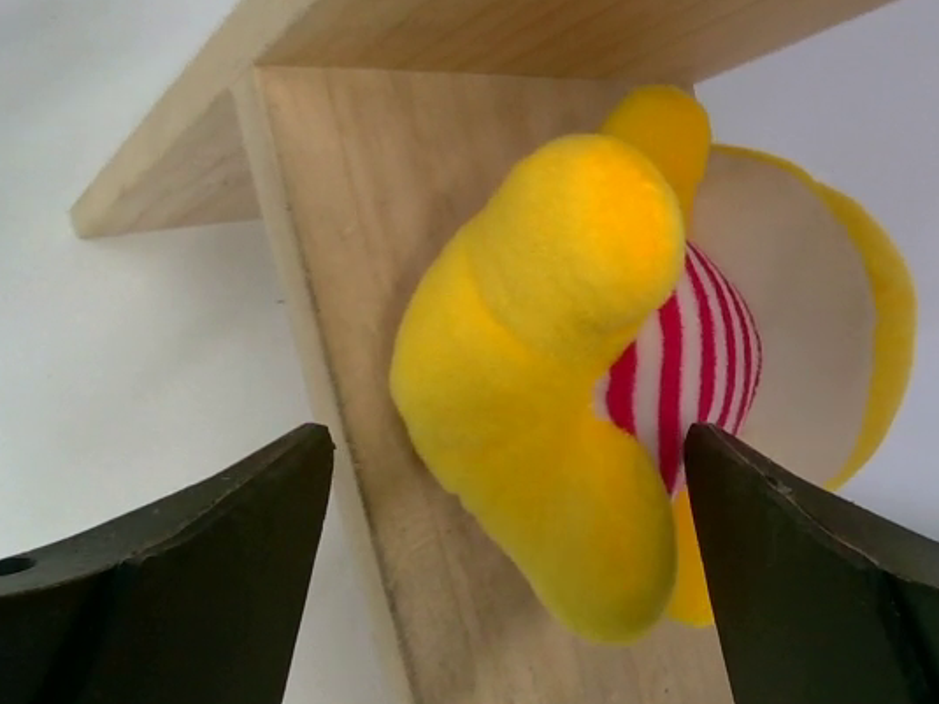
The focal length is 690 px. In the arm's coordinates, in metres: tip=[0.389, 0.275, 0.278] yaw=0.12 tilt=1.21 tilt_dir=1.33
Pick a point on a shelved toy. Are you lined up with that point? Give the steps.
Shelved toy: pixel (551, 320)
Spot straight below the gripper: (473, 438)
Gap right in the picture ≈ -0.002 m
Gap up in the picture ≈ 0.022 m
Picture right, in the arm's axes = (cos(yaw), sin(yaw)) = (cos(0.12), sin(0.12)) = (0.993, 0.120)
Picture up, in the arm's axes = (-sin(yaw), cos(yaw)) = (-0.120, 0.993)
Move = gap right · picture right + gap up · picture up = -0.002 · (0.993, 0.120) + 0.022 · (-0.120, 0.993) = (-0.005, 0.022) m
New position = tip + move = (0.389, 0.275) + (-0.005, 0.022) = (0.384, 0.297) m
Distance to move = √((-0.005)² + 0.022²) = 0.023 m
Lined up (within 0.02 m)? 0.023 ≥ 0.02, so no
